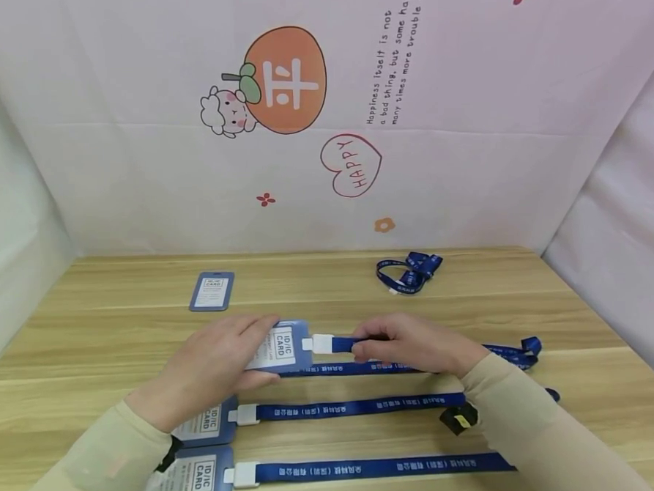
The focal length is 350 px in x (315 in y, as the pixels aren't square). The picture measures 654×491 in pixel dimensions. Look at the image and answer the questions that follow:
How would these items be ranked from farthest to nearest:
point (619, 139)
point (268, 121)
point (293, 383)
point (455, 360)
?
point (619, 139), point (268, 121), point (293, 383), point (455, 360)

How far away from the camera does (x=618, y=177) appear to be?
65.7cm

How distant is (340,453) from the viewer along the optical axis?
1.389 feet

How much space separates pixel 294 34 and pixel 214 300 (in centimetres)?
48.7

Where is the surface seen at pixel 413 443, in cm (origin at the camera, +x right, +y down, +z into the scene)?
(10.7, 27.5, 43.9)

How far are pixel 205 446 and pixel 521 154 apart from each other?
2.388 feet

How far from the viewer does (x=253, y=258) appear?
73.7 cm

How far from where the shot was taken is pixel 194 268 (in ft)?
2.30

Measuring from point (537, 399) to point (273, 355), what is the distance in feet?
0.90

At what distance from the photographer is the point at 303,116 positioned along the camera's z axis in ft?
1.83

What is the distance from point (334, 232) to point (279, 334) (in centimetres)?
35.4

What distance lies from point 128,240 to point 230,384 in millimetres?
475

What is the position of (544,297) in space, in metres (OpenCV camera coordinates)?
(0.422, 0.113, 0.697)

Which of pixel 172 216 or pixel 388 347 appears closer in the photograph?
pixel 388 347

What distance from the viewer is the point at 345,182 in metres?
0.66

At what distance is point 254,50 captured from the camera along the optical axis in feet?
1.59

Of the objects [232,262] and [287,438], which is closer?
[287,438]

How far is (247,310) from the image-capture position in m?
0.63

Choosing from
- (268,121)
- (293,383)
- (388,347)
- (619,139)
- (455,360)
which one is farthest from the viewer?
(619,139)

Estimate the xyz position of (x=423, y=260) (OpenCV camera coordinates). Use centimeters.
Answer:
(20.2, 3.4, 74.4)

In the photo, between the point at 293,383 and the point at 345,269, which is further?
the point at 345,269

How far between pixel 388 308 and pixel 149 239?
0.49 metres

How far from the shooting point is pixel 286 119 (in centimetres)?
55.8
